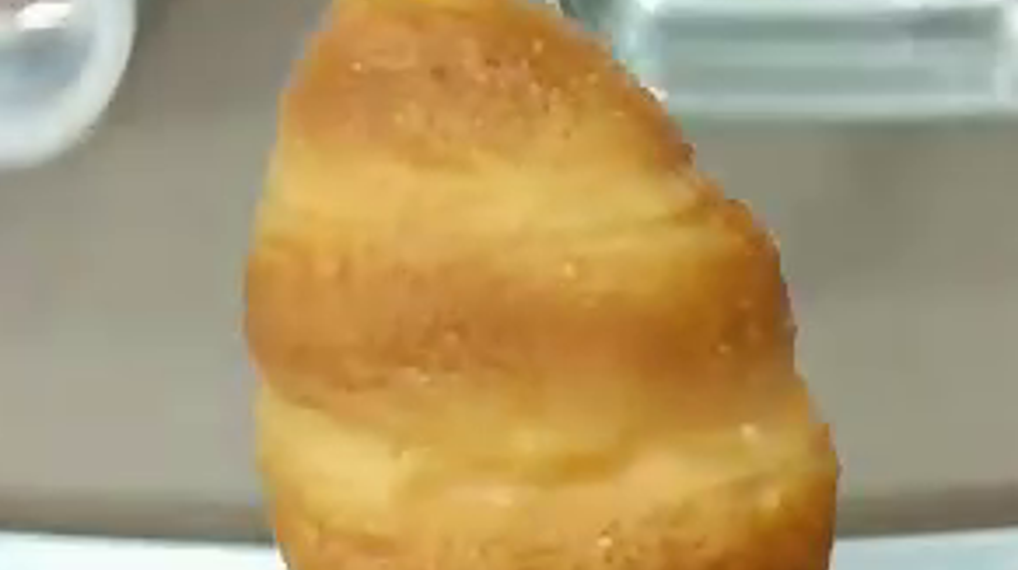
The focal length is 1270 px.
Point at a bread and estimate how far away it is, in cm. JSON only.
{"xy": [550, 459], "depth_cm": 9.1}
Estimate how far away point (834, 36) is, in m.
0.283
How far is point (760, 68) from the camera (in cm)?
26.5
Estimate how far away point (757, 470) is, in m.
0.096
